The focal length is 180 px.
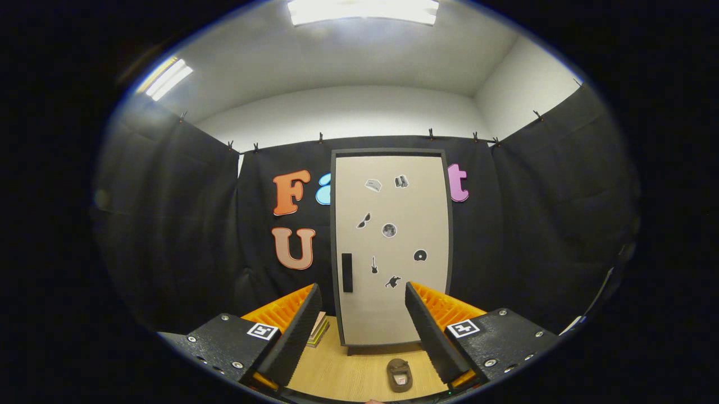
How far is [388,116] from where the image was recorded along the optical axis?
71.86 inches

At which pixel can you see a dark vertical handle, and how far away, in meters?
[346,272], 0.502 meters

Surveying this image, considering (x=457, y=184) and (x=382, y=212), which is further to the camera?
(x=457, y=184)

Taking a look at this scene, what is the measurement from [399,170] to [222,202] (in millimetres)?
1239

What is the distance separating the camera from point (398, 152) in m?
0.56

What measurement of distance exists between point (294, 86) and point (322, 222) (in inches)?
88.76

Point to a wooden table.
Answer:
(342, 370)

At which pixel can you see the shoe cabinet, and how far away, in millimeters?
[391, 247], 522 millimeters

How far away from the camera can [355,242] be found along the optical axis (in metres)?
0.53

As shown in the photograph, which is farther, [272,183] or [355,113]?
[355,113]

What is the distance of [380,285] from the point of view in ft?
1.66

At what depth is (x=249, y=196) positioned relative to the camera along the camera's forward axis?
120.0 centimetres

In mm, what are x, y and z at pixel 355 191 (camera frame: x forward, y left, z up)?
(547, 27, 61)

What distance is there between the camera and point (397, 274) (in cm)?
51.0

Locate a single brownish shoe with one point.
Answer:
[399,375]

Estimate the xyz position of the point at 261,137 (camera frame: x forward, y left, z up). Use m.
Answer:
(1.805, 1.236, 0.988)

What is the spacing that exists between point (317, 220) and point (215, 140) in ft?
3.54

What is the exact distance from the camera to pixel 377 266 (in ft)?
1.69

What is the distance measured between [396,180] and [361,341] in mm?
651

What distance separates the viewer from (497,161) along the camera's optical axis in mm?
1070

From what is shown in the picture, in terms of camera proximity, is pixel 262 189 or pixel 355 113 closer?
pixel 262 189
